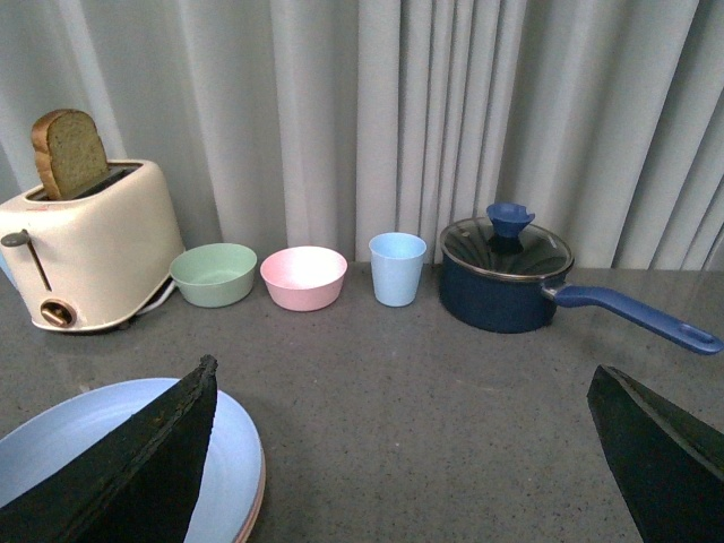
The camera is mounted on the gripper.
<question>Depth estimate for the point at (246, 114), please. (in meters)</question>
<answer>0.631 m</answer>
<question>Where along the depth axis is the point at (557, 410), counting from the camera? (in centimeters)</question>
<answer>45.3 cm</answer>
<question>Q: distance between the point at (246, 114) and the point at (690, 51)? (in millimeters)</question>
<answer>578 mm</answer>
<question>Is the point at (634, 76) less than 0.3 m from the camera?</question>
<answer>No</answer>
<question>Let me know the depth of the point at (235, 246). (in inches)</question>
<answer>26.6 in</answer>
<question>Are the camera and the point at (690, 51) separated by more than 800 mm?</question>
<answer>No</answer>
